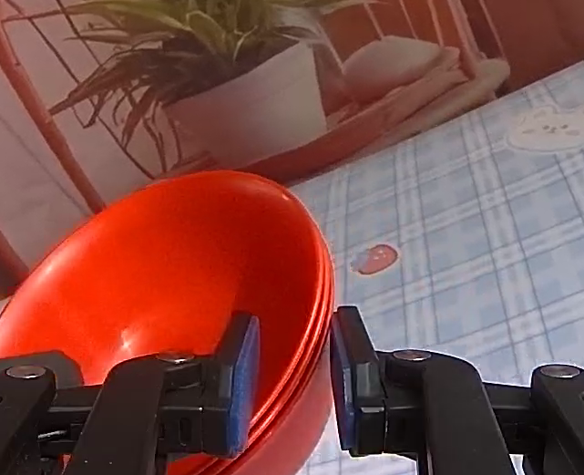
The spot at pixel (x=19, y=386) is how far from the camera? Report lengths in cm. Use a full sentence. Relative to the camera, the spot at pixel (x=19, y=386) sits at a depth of 9.0 cm.
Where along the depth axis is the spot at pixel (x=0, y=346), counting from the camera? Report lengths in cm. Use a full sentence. In this image, the depth of the spot at pixel (x=0, y=346) is roughly 18.8 cm.
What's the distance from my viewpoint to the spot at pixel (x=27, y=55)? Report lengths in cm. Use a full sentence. Measured from the camera, the spot at pixel (x=27, y=55) is 57.3 cm away.
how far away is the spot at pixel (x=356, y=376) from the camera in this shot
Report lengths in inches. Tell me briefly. The spot at pixel (x=356, y=376) sits 4.1 in from the camera.
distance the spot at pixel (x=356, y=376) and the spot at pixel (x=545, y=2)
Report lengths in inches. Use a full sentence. The real-world distance between the spot at pixel (x=356, y=376) and the spot at pixel (x=545, y=2) is approximately 20.7 in.
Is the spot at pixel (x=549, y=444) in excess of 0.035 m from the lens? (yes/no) yes
